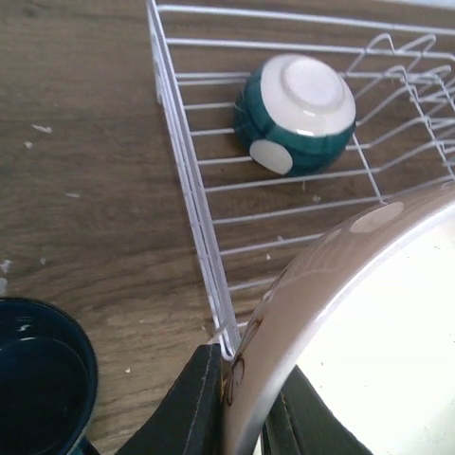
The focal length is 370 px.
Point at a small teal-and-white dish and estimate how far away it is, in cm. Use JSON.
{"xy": [295, 104], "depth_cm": 30.9}
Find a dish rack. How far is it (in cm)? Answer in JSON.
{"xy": [445, 116], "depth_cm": 49.4}
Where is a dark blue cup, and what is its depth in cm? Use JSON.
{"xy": [14, 369], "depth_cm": 23.9}
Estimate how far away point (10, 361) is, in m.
0.239
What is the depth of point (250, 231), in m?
0.338
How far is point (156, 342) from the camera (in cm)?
27.7
